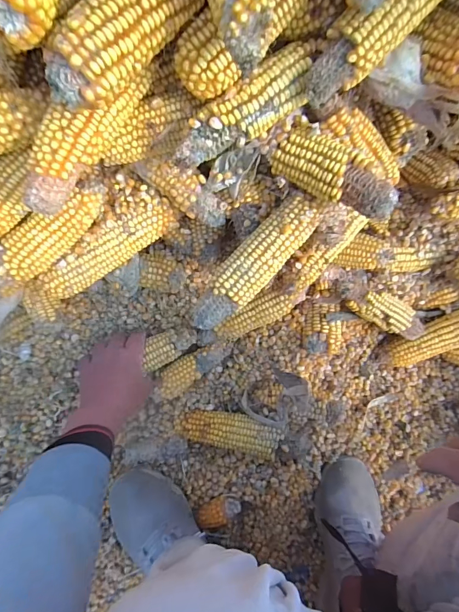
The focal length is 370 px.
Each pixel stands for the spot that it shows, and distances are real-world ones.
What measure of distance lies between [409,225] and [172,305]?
1.200ft

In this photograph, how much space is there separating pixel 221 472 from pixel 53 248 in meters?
0.371

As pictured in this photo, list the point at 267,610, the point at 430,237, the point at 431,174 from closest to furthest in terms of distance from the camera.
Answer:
1. the point at 267,610
2. the point at 431,174
3. the point at 430,237

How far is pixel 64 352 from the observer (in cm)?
56.2

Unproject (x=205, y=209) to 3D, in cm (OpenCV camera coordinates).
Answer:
(-2.5, -10.7, 41.6)

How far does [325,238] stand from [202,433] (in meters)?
0.314

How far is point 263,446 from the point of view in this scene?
1.648 feet

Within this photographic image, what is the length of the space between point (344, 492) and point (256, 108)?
0.502 meters

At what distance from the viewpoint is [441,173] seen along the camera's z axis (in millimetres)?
458

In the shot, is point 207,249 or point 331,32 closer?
point 331,32

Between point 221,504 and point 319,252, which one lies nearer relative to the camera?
point 319,252

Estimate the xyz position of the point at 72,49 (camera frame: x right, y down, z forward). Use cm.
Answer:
(-10.2, -16.8, 25.2)

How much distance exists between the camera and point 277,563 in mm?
529

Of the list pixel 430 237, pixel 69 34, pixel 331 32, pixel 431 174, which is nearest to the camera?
pixel 69 34

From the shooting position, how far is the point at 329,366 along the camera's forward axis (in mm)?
559

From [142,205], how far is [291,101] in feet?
0.630

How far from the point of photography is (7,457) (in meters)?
0.508

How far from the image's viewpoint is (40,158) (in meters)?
0.305

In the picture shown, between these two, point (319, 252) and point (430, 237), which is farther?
point (430, 237)

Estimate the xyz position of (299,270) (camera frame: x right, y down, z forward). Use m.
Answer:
(0.088, -0.043, 0.454)

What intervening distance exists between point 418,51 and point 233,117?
0.616 feet

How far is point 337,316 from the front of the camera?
502mm

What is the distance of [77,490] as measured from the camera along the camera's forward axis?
1.105 feet
